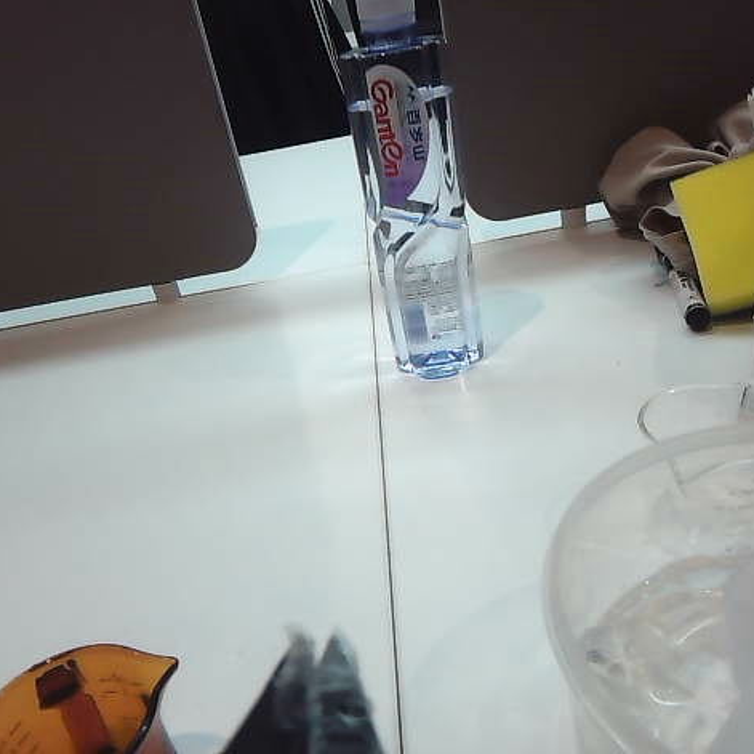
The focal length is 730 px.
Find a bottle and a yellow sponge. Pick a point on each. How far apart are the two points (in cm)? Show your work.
Bottle: pixel (399, 90), depth ≈ 39.8 cm
Yellow sponge: pixel (737, 205), depth ≈ 48.1 cm
Offset in the image plane ≈ 22.8 cm
Depth offset = 48.1 - 39.8 = 8.3 cm
Total distance = √(offset in the image plane² + depth offset²) = √(22.8² + 8.3²) = 24.3 cm
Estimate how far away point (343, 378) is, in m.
0.51
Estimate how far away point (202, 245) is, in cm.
67.4
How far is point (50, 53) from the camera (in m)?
0.58
